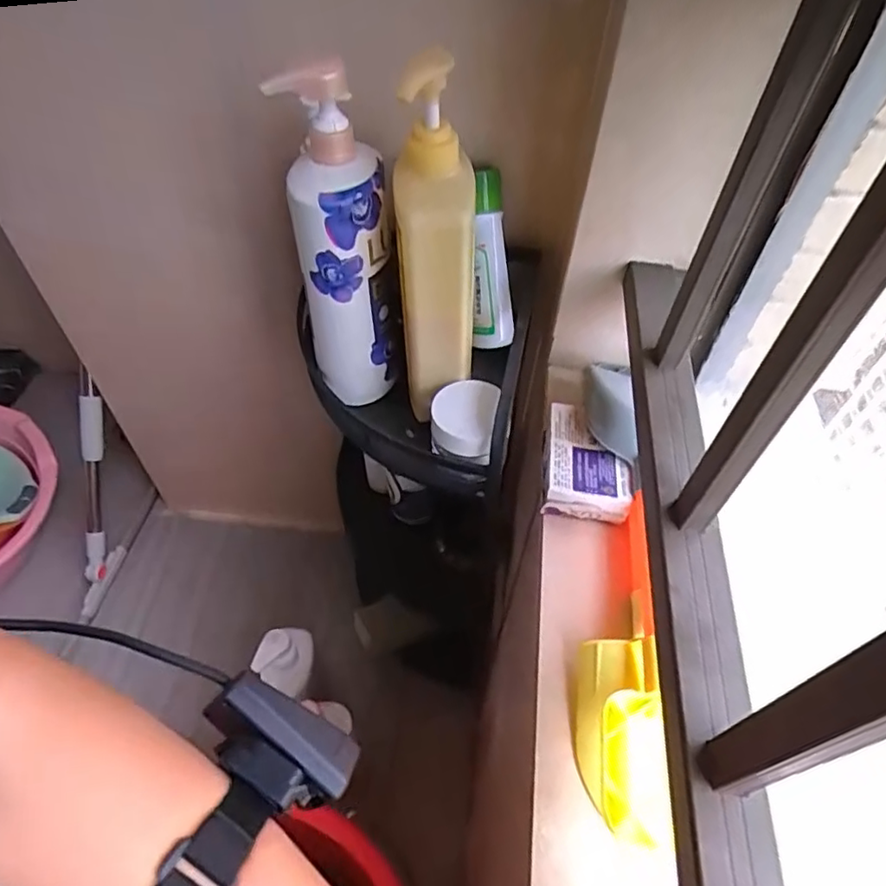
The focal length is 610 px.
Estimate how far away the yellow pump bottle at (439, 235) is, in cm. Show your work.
Edges: (430, 50), (428, 420)
True size ≈ 27.0 cm
Size in pixels = √((430 - 428)² + (420 - 50)²) = 370 px
Depth = focal length × true size / size in pixels = 610 × 27.0 / 370 = 44.5 cm
